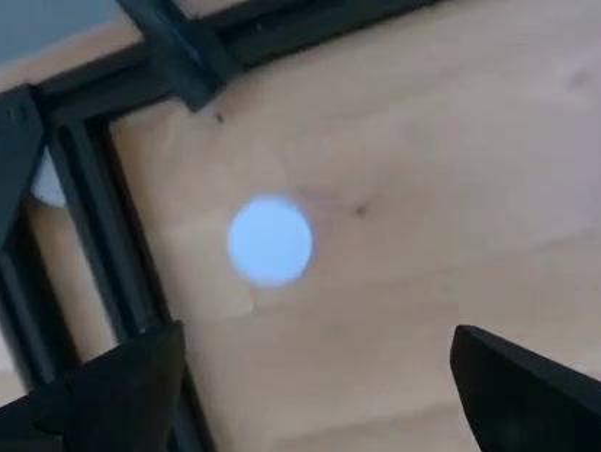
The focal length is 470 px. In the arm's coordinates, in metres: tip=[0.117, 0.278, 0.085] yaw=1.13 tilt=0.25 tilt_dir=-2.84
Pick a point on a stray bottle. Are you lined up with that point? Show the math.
Stray bottle: pixel (272, 239)
Where the gripper would land: (340, 276)
Gap right in the picture ~ -0.017 m
Gap up in the picture ~ 0.022 m
Picture right, in the arm's axes = (cos(yaw), sin(yaw)) = (cos(1.13), sin(1.13)) = (0.427, 0.904)
Picture up, in the arm's axes = (-sin(yaw), cos(yaw)) = (-0.904, 0.427)
Move = gap right * picture right + gap up * picture up = -0.017 * (0.427, 0.904) + 0.022 * (-0.904, 0.427) = (-0.027, -0.006) m
Goal = tip + move = (0.117, 0.278) + (-0.027, -0.006) = (0.090, 0.272) m
Distance to move = sqrt((-0.027)**2 + (-0.006)**2) = 0.028 m
Lined up (within 0.02 m)? 0.028 >= 0.02, so no
